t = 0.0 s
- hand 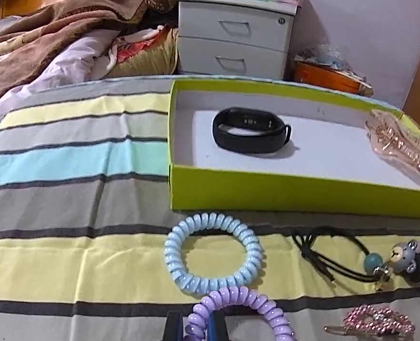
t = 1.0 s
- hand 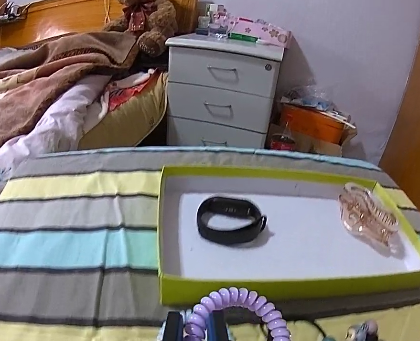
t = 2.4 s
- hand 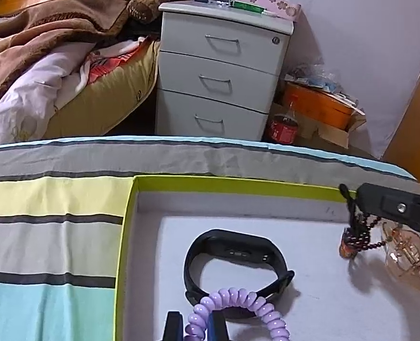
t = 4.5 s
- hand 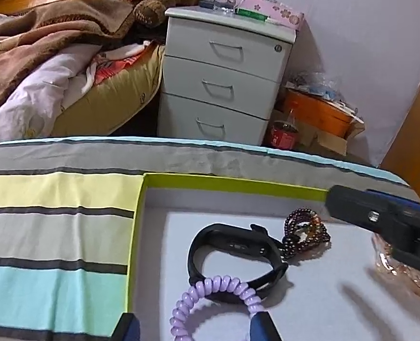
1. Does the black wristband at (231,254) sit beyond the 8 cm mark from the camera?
yes
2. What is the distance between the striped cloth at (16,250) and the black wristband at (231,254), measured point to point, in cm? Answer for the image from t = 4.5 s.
15.6
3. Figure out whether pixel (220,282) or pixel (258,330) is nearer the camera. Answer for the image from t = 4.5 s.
pixel (258,330)
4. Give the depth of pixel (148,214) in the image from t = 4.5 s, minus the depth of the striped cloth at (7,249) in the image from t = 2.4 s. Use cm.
5.5
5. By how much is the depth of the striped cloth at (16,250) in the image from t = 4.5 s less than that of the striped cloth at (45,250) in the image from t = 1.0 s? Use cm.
6.2
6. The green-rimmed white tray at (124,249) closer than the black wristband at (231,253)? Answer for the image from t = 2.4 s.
yes
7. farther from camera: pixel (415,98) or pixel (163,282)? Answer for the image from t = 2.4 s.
pixel (415,98)
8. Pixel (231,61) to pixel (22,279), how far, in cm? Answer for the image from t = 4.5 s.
85.6
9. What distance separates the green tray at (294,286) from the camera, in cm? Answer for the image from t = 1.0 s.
20.1
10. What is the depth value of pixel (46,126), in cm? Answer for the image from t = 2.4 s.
55.3
